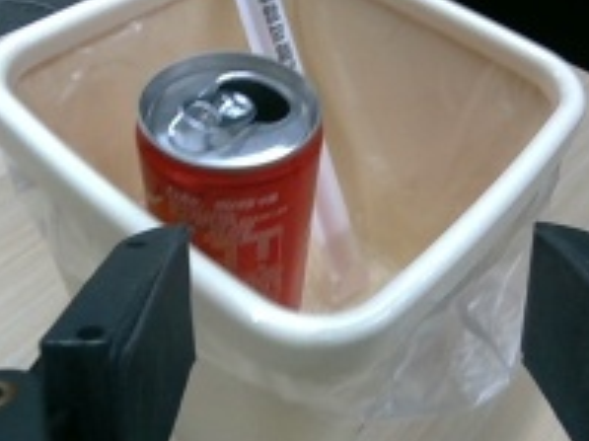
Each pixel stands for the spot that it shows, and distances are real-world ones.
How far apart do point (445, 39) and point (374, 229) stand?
0.12m

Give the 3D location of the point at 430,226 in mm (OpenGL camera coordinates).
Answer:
(66, -3, -307)

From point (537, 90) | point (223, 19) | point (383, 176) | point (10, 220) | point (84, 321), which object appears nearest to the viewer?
point (84, 321)

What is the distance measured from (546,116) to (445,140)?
55mm

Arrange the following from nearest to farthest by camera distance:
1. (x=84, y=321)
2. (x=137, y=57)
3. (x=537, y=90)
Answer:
(x=84, y=321), (x=537, y=90), (x=137, y=57)

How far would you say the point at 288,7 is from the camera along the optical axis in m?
0.29

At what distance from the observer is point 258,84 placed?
0.662ft

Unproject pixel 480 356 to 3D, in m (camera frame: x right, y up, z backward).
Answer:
(0.064, -0.047, -0.218)

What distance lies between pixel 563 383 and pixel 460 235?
0.277 feet

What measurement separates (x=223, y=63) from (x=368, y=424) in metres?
0.18

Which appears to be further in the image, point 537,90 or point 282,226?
point 537,90

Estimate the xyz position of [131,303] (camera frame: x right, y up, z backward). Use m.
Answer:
(-0.020, -0.010, -0.078)

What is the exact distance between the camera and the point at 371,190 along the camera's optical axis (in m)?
0.32

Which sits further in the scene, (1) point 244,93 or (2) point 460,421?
(2) point 460,421

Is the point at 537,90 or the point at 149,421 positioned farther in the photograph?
the point at 537,90

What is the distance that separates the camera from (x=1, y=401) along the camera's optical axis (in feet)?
0.22

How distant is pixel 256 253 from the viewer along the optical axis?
20.0 cm

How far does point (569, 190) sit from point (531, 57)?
20.7 centimetres

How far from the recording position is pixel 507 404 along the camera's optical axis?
0.30 meters

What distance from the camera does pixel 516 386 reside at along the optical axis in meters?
0.31

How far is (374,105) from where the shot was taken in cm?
29.2

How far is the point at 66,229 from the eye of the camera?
0.19m

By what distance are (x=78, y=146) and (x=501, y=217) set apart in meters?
0.16
